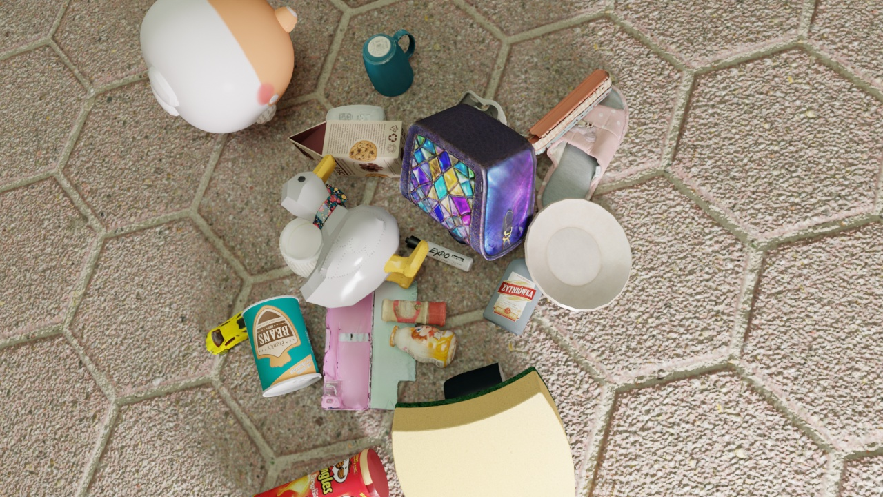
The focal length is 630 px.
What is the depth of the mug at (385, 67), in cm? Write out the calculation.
Endpoints: (397, 30), (397, 96)
Physical span ≈ 12.1 cm
Apparent span = 96 - 30 = 66 px
Distance = focal length * physical span / apparent span = 630 * 12.1 / 66 = 115.5 cm
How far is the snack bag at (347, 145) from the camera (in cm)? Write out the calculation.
Endpoints: (289, 139), (404, 142)
Physical span ≈ 20.9 cm
Apparent span = sqrt((404 - 289)^2 + (142 - 139)^2) = 115 px
Distance = focal length * physical span / apparent span = 630 * 20.9 / 115 = 114.5 cm
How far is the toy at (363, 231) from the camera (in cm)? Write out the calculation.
Endpoints: (288, 179), (408, 287)
Physical span ≈ 26.8 cm
Apparent span = sqrt((408 - 288)^2 + (287 - 179)^2) = 161 px
Distance = focal length * physical span / apparent span = 630 * 26.8 / 161 = 104.9 cm
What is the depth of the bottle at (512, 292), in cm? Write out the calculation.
Endpoints: (524, 260), (492, 323)
Physical span ≈ 11.7 cm
Apparent span = sqrt((524 - 492)^2 + (323 - 260)^2) = 71 px
Distance = focal length * physical span / apparent span = 630 * 11.7 / 71 = 103.8 cm
